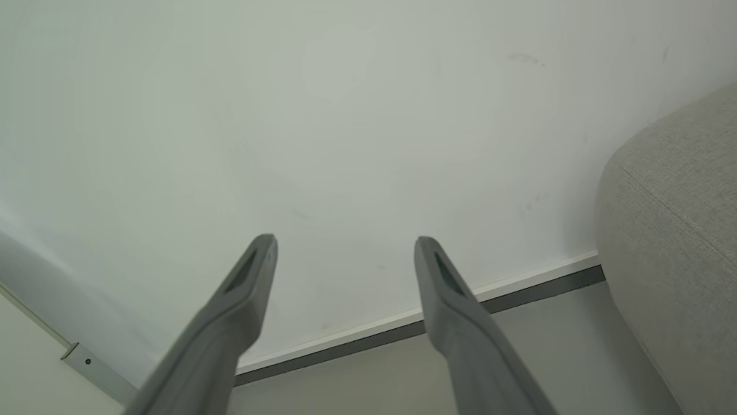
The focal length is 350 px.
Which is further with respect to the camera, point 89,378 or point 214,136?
point 89,378

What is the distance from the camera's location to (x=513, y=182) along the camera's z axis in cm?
58.4

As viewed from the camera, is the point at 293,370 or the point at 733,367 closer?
the point at 733,367

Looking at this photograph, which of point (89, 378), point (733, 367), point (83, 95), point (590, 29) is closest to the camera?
point (733, 367)

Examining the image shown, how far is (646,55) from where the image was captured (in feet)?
1.568

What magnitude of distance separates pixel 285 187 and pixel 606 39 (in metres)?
0.518

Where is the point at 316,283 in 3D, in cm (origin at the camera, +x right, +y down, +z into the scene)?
(-11.1, 16.0, 73.3)

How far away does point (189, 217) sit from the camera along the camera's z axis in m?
0.679

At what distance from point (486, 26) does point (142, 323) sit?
39.13 inches

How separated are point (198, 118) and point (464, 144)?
0.434m

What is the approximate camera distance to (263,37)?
1.664 feet

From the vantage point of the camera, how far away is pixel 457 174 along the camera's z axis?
0.585 metres

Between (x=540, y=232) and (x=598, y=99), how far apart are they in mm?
230

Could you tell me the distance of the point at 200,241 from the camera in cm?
70.5

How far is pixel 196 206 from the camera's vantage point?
2.176 feet

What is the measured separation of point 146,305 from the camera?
0.822 meters

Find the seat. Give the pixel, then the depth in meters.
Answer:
[717, 224], 0.270 meters

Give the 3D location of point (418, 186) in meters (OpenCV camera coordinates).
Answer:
(0.083, -0.036, 0.602)
